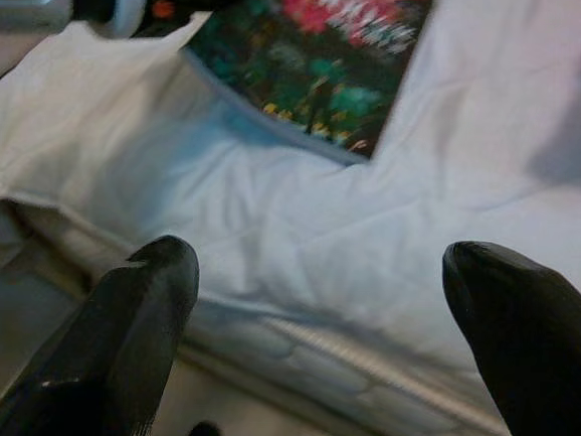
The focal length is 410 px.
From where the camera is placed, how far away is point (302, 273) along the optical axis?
0.925 feet

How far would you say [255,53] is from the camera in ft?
0.995

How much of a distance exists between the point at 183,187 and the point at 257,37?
0.421ft

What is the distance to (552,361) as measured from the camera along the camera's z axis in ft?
0.216

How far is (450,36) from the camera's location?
1.123 ft

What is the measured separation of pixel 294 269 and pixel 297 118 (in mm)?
109

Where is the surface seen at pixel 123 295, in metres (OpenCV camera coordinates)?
(-0.028, 0.013, 0.068)

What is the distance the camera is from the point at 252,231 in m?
0.297

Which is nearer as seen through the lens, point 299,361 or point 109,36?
point 109,36

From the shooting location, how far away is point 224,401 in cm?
84.1

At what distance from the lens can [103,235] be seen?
357 millimetres

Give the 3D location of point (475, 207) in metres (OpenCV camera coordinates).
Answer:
(0.117, -0.006, 0.259)

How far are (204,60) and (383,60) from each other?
0.139 m

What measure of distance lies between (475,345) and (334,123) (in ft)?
0.750

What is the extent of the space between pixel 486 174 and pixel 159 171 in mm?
246

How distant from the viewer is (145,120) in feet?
1.155

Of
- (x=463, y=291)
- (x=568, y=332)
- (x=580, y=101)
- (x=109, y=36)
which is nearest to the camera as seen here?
(x=568, y=332)

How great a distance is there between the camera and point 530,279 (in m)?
0.074

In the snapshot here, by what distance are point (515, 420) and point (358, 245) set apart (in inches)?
7.69

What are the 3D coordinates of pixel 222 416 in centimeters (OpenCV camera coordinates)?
(-13.9, 40.4, 82.9)

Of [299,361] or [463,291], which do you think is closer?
[463,291]

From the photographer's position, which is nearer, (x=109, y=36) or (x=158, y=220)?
(x=109, y=36)

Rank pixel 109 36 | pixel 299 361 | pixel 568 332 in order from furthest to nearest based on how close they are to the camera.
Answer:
pixel 299 361
pixel 109 36
pixel 568 332
